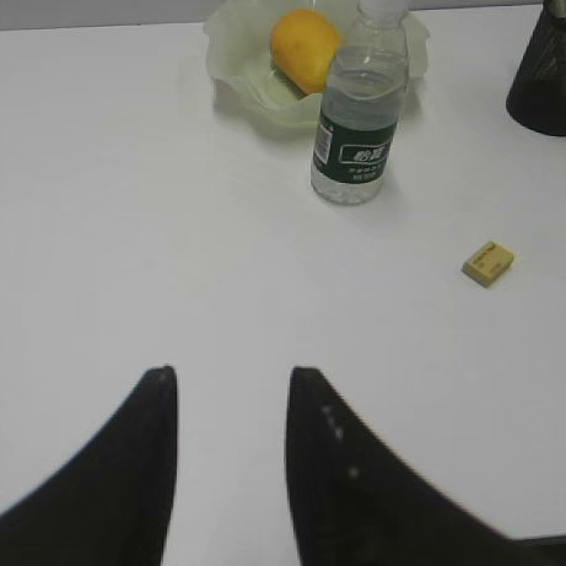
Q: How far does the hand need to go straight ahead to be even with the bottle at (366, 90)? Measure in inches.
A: 13.0 inches
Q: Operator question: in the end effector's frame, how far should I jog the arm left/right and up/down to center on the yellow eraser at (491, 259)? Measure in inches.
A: 7.6 inches right, then 3.4 inches down
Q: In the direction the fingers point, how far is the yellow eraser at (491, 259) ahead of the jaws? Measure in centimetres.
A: 30.9 centimetres
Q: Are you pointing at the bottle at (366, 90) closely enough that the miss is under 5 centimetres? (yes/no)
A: no
